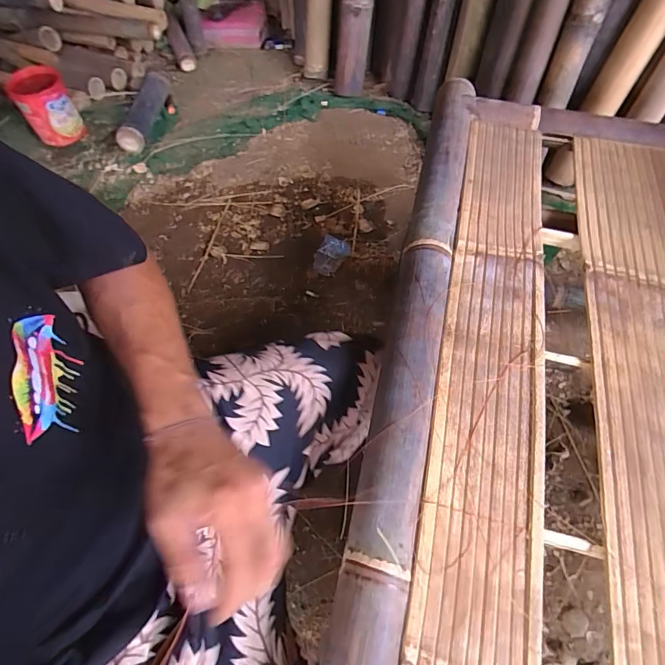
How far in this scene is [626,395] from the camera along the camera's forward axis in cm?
51.1

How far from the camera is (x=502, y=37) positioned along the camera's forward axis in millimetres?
1053

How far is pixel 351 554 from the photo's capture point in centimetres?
43.1

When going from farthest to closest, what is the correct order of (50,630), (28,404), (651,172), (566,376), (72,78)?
1. (72,78)
2. (566,376)
3. (651,172)
4. (50,630)
5. (28,404)

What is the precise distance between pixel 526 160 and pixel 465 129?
123mm

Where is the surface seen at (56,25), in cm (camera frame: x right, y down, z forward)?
(-81.9, -90.9, 125.8)

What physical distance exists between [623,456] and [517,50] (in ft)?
3.262

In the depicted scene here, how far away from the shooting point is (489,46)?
42.52 inches

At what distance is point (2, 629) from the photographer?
31.9cm

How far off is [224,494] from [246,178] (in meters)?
1.039

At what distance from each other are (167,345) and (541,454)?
0.410 meters

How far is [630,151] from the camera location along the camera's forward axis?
2.464 feet

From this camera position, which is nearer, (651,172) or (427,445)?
(427,445)

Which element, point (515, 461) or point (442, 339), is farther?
point (442, 339)

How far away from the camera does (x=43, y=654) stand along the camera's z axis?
0.387 metres

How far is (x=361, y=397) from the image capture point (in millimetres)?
601

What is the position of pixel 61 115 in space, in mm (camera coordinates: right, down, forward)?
(-726, -582, 1138)

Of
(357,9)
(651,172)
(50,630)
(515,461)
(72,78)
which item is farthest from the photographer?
(72,78)

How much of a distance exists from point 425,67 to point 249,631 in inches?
54.31

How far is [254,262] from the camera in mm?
1020

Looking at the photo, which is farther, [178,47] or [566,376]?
[178,47]

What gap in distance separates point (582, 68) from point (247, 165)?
85.4cm

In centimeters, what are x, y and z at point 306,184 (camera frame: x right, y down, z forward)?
(-6.9, -39.8, 114.4)
